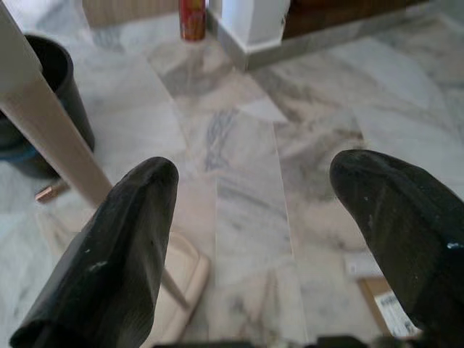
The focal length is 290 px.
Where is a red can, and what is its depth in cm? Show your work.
Pixel: (192, 10)
Endpoints: (180, 20), (205, 20)
Size in pixels = 205 − 180 = 25 px
True size ≈ 9.7 cm
Distance from the camera = focal length × true size / size in pixels = 290 × 9.7 / 25 = 112.5 cm
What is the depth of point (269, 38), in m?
1.052
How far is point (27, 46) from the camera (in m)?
0.130
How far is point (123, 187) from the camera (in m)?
0.073
